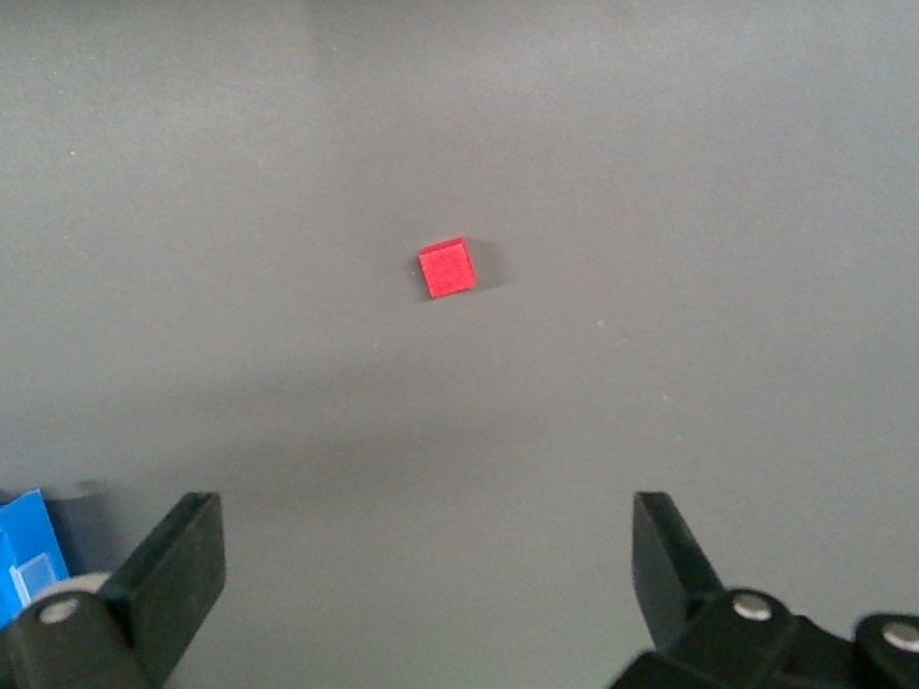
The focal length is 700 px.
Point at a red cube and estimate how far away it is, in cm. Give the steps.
Pixel: (445, 260)
Opposite edges: (441, 242), (454, 293)
Size in the image = √((454 − 441)² + (293 − 242)²) = 53 px
Real size ≈ 4.2 cm
Depth = focal length × real size ÷ size in the image = 700 × 4.2 ÷ 53 = 55.5 cm
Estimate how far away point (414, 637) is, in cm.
63.4
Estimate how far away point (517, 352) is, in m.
0.587
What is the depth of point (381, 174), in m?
0.564
